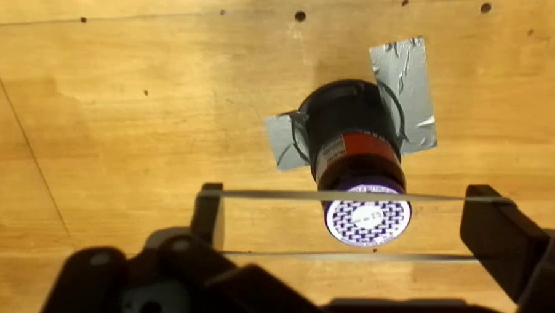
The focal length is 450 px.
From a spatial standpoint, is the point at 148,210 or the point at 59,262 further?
the point at 59,262

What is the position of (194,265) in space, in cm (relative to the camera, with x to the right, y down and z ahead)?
(-2.0, 2.6, 10.7)

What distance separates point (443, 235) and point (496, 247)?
433 millimetres

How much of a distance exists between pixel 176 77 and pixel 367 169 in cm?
20.9

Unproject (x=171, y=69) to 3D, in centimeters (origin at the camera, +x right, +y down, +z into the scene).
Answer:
(-10.3, -8.5, 43.0)

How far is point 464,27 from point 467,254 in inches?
11.40

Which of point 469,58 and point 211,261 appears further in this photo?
point 469,58

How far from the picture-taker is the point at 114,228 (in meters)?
0.551

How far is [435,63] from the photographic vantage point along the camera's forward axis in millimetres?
425

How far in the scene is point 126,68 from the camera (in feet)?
1.410

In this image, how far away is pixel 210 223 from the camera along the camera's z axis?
128mm

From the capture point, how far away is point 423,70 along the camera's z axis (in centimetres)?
42.9

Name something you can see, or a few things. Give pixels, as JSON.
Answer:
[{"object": "pale rubber band", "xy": [270, 195]}]

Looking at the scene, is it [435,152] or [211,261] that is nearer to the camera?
[211,261]

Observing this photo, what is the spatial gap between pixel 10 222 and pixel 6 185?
0.059m

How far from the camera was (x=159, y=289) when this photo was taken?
11.2 cm

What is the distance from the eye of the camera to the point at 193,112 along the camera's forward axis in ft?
1.501

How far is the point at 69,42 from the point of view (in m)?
0.415
